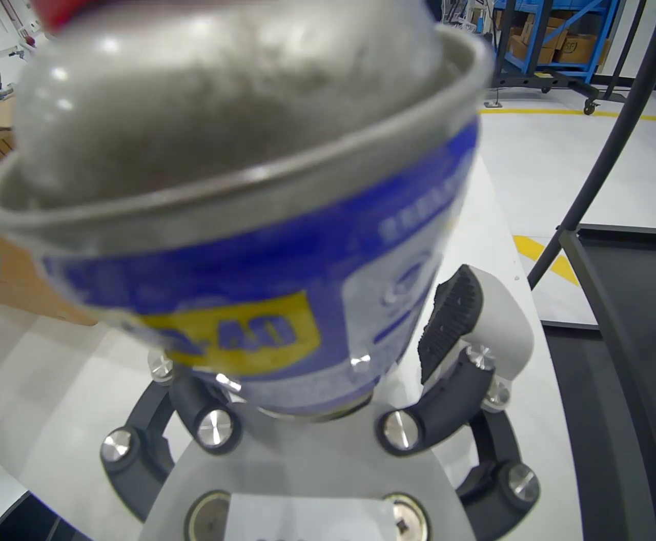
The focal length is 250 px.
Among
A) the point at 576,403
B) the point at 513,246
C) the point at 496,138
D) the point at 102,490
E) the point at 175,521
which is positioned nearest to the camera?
the point at 175,521

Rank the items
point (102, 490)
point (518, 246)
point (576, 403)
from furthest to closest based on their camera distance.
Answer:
point (518, 246)
point (576, 403)
point (102, 490)

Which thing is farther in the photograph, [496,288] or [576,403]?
[576,403]

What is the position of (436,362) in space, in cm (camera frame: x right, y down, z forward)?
(3.9, 3.5, 8.2)

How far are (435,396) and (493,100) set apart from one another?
105.30 inches

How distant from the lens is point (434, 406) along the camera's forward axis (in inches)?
2.47

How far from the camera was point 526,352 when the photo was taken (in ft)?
0.226

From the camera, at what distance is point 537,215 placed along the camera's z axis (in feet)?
3.416

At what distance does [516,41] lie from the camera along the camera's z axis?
2.010 metres

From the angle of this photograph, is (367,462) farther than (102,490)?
No

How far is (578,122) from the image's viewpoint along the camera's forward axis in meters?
1.518

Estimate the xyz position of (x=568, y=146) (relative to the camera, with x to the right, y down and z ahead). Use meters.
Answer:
(1.502, -0.695, 1.349)

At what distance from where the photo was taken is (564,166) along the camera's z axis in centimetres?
123.0

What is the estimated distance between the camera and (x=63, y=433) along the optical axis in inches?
5.95

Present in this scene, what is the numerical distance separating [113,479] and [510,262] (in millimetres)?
243

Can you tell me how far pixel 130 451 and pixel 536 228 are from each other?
1.358m

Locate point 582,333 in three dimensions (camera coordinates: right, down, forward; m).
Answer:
(0.744, 0.204, 0.633)

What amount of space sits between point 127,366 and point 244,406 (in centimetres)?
17.3

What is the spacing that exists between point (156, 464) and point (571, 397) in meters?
0.861

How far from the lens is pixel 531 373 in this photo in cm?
13.5

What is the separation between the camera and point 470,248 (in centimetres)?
19.7

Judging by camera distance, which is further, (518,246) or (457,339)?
(518,246)

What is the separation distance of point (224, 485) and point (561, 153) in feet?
6.629
